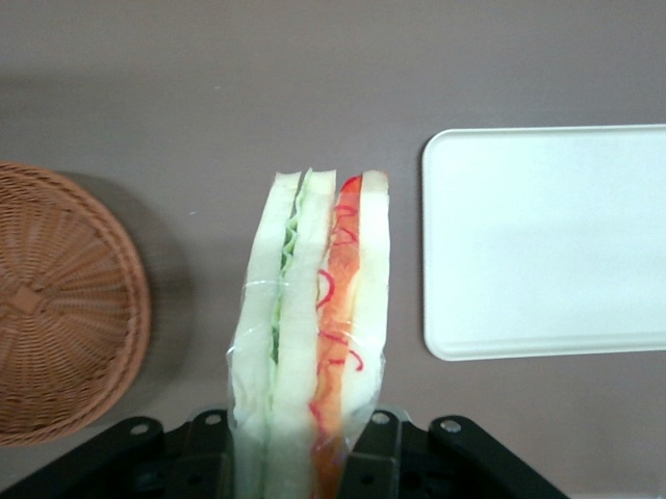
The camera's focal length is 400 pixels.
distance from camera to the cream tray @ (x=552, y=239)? 47.3 centimetres
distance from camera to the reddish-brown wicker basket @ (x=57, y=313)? 44.4 centimetres
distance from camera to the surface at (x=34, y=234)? 43.4 centimetres
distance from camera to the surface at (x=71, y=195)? 39.2 centimetres
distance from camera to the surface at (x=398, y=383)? 48.5 centimetres
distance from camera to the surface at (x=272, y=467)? 10.4 centimetres
